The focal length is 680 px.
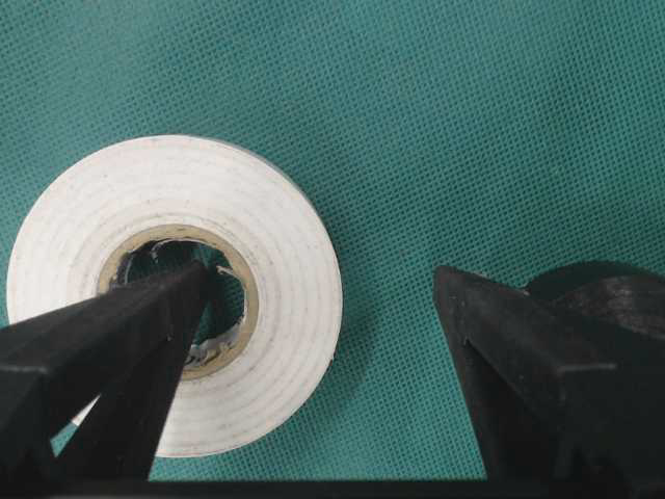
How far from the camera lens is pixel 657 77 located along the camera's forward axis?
0.529 feet

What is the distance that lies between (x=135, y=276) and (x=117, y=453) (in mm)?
54

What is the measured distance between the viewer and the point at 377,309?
0.169m

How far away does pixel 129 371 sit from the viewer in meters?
0.116

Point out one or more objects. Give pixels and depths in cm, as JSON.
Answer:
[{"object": "white tape", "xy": [295, 296], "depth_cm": 15.1}]

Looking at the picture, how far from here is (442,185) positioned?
16.4 cm

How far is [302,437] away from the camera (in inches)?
6.83

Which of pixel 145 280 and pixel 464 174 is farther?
pixel 464 174

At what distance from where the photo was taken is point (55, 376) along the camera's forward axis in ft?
0.289

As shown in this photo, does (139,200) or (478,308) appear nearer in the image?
(478,308)

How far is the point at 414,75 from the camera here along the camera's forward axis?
0.159m

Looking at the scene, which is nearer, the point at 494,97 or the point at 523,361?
the point at 523,361

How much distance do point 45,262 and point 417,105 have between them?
0.301 feet

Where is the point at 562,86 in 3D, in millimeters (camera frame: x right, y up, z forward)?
(56, 41, 161)

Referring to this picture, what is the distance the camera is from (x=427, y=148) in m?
0.162

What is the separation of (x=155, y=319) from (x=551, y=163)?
3.97 inches

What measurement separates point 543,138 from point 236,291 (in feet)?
0.273

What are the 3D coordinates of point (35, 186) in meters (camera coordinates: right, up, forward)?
(-0.070, 0.017, 0.159)
